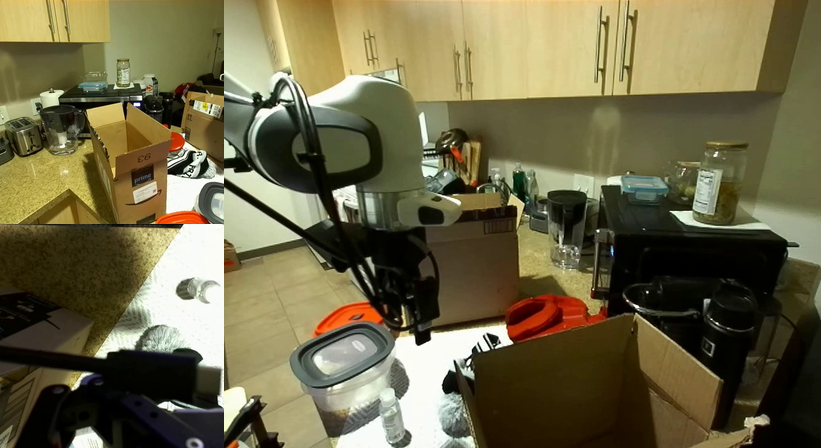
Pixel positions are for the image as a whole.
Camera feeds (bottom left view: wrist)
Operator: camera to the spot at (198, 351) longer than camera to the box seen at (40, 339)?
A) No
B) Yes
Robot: B)
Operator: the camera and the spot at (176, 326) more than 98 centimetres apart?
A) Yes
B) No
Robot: B)
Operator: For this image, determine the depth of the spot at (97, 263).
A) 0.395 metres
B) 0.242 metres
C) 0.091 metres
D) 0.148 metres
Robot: A)
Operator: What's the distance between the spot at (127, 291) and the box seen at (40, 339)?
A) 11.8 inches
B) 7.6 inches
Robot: B)
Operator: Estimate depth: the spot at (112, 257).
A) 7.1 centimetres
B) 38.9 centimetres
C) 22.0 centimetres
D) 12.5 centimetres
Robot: B)
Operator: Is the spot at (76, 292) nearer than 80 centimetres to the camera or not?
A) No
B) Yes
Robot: B)
